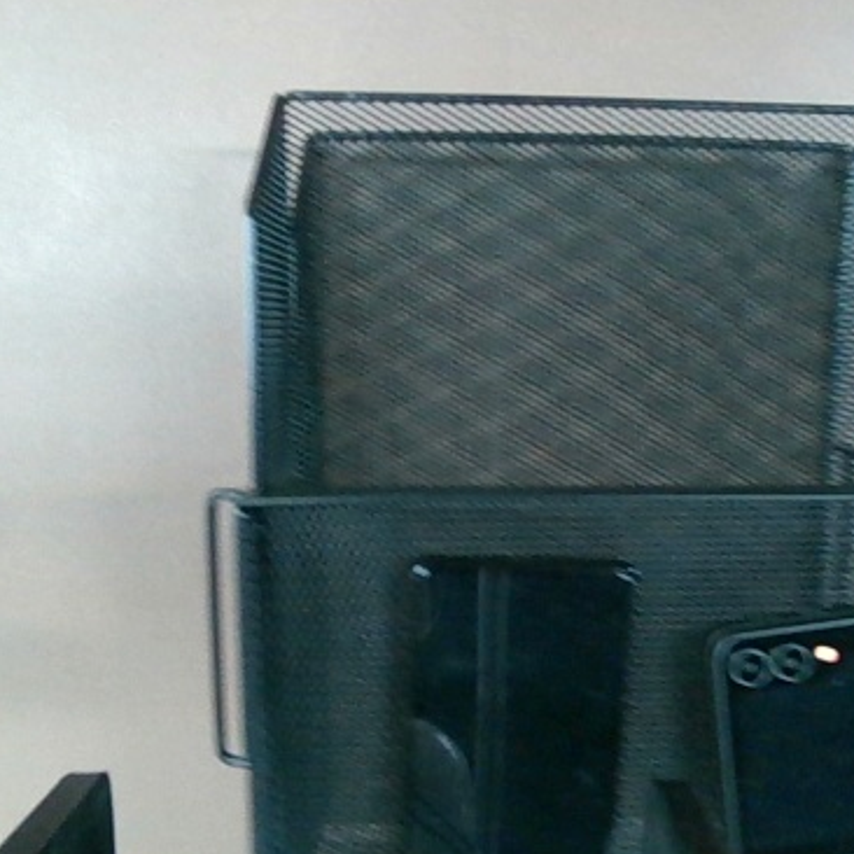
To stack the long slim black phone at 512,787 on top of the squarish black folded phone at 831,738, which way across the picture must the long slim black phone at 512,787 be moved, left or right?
right
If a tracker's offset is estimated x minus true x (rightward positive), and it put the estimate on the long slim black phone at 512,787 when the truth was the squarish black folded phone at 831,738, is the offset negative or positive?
negative
